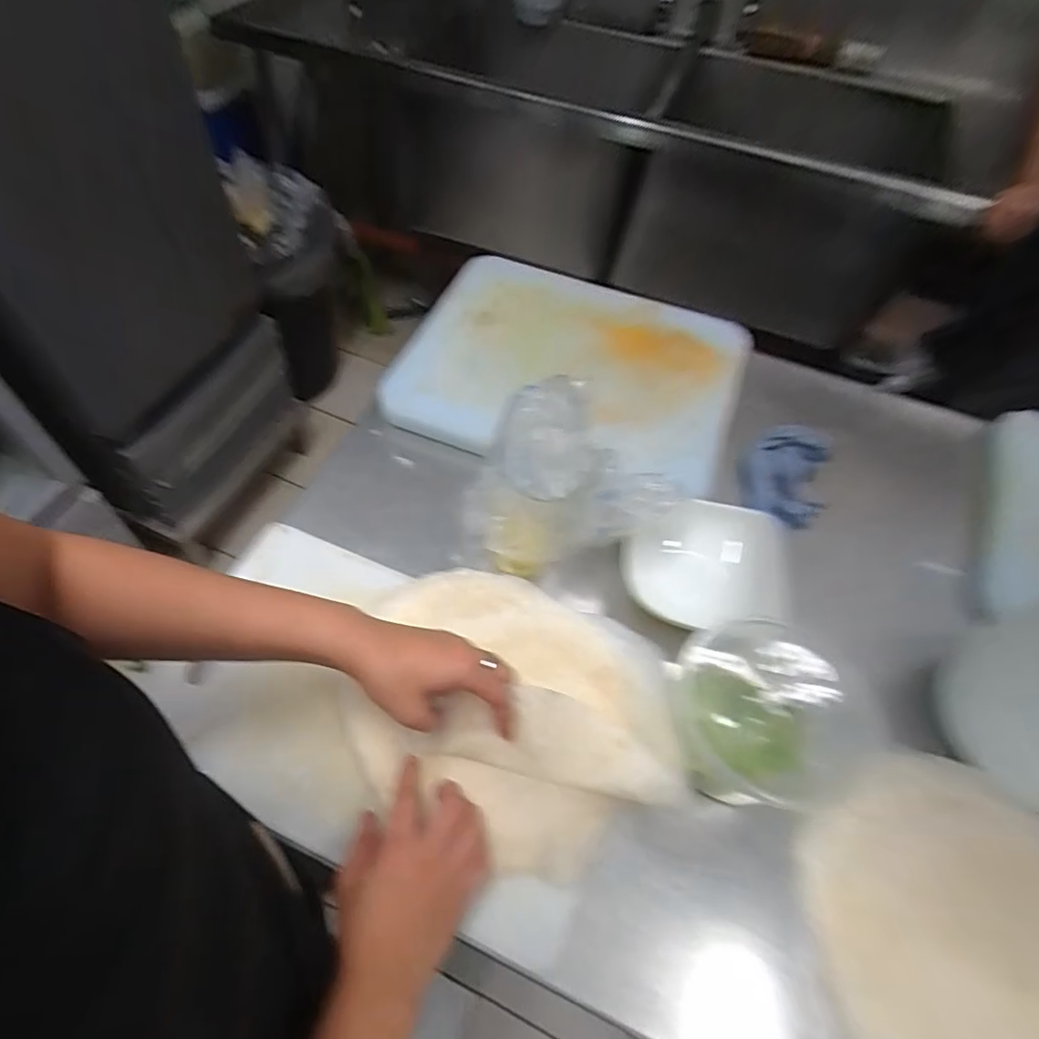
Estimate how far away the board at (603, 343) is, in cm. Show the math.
Edges: (411, 336), (729, 426)
Real span ~ 41.9 cm
Span in pixels = sqrt((729 - 411)**2 + (426 - 336)**2) = 330 px
Focal length ~ 540 px
Distance from the camera = focal length * real span / span in pixels = 540 * 41.9 / 330 = 68.6 cm
